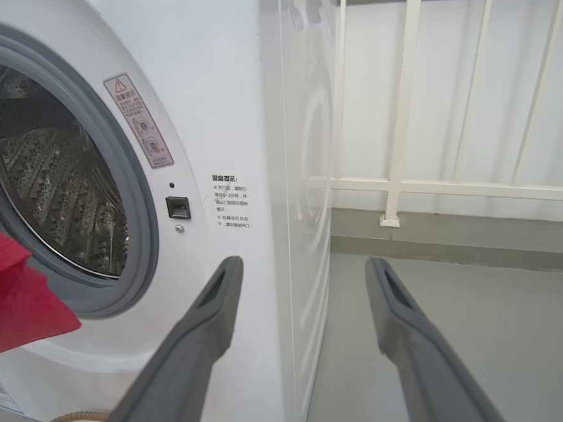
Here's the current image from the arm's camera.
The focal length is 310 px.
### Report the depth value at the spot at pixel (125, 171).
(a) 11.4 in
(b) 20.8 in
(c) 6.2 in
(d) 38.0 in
(a) 11.4 in

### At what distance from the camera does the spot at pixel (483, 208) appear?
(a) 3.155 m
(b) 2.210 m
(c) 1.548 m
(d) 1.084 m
(d) 1.084 m

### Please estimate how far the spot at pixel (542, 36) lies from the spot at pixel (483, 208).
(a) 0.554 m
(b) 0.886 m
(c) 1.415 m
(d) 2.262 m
(a) 0.554 m

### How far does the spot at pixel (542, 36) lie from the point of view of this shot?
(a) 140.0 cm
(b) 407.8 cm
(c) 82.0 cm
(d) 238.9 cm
(c) 82.0 cm

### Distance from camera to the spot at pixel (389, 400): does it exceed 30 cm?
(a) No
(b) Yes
(b) Yes

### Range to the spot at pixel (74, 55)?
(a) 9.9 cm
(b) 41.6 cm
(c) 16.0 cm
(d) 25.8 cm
(d) 25.8 cm

